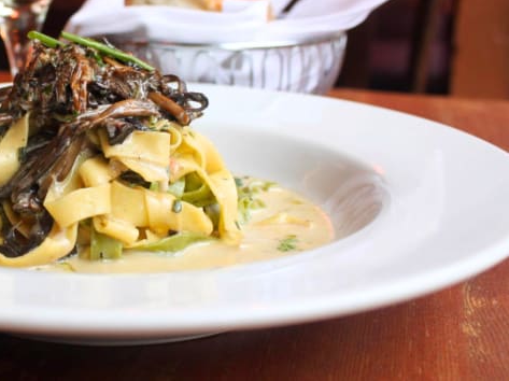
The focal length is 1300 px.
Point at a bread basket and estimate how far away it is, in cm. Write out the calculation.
Pixel: (245, 62)
Edges: (101, 37), (340, 67)
Span in pixels = √((340 - 101)² + (67 - 37)²) = 241 px
Actual span ≈ 16.0 cm
Depth = focal length × actual span / span in pixels = 1300 × 16.0 / 241 = 86.3 cm
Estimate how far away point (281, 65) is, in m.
0.86
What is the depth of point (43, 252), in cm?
63.3
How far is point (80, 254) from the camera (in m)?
0.65
